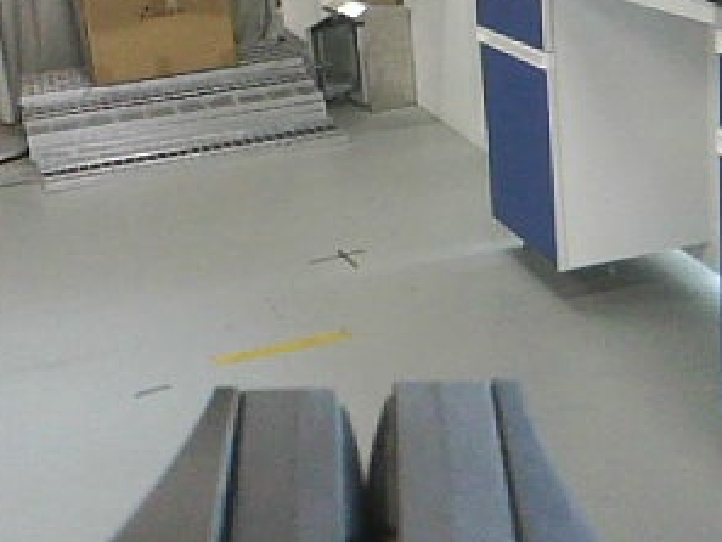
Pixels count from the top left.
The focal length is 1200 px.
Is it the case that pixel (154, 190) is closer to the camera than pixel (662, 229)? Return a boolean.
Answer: False
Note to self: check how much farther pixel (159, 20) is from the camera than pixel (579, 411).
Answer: 1.85 m.
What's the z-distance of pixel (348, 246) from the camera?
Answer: 2.90 m.
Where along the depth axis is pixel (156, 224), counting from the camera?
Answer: 3.20 m.
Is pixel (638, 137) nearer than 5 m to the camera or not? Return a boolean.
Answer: True
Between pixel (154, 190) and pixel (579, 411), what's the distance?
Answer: 1.80 m.
